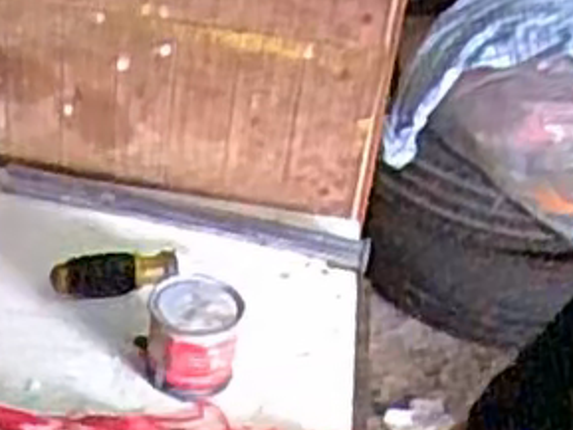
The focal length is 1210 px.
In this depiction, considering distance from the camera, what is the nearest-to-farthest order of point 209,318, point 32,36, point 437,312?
point 209,318 → point 32,36 → point 437,312

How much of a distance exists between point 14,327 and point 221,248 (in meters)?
0.203

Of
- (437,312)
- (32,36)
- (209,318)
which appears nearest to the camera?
(209,318)

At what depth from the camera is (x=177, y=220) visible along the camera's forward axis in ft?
3.507

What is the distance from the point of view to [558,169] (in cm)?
175.9

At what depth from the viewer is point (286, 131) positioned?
107.5 centimetres

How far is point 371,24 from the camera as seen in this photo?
100.9 cm

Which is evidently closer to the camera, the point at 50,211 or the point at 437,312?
the point at 50,211

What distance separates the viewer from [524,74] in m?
1.710

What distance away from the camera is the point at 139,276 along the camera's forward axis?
3.316ft

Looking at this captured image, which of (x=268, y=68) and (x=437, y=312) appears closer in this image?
(x=268, y=68)

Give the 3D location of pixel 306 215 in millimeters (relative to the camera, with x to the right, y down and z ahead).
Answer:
(18, 1, 1124)

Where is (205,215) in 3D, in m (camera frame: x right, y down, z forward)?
(-0.074, 0.000, 1.095)

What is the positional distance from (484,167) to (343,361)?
0.864m

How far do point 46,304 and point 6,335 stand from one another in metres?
0.048

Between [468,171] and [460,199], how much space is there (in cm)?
4.7

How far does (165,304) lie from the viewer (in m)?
0.898

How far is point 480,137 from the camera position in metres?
1.752

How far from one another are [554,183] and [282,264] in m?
0.810

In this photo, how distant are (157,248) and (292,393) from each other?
189mm

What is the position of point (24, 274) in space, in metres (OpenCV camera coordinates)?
(-0.216, 0.049, 0.987)

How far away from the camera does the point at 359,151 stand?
108.5 cm
